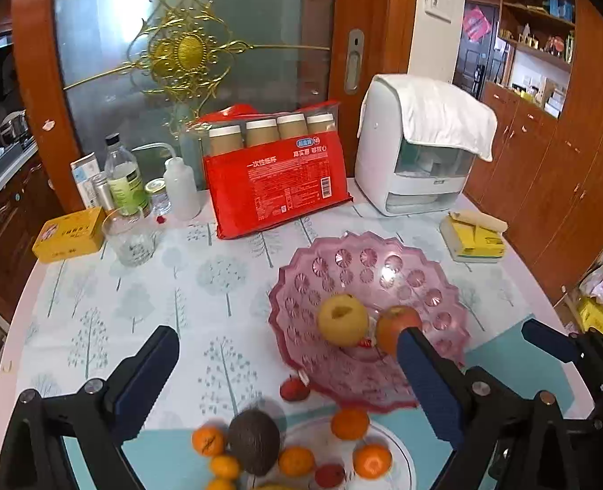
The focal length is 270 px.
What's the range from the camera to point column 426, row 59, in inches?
roughly 19.9 in
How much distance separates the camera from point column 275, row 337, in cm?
roughly 36.9 cm
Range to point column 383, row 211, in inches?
roughly 22.3 in
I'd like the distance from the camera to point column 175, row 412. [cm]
roughly 27.3 cm
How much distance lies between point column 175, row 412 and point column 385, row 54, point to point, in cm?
roughly 76.5 cm
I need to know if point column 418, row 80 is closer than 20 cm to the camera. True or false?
false
